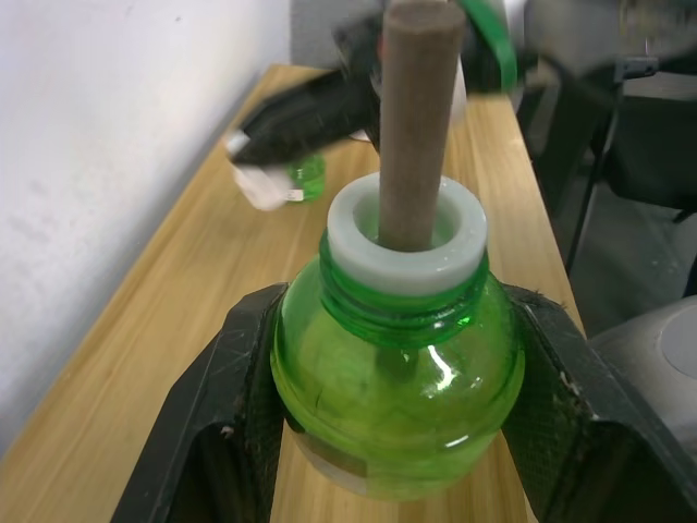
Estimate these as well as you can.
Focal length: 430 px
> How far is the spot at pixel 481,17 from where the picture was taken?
around 191 millimetres
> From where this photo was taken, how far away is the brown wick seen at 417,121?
around 52 millimetres
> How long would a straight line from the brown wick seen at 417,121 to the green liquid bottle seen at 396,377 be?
around 36 millimetres
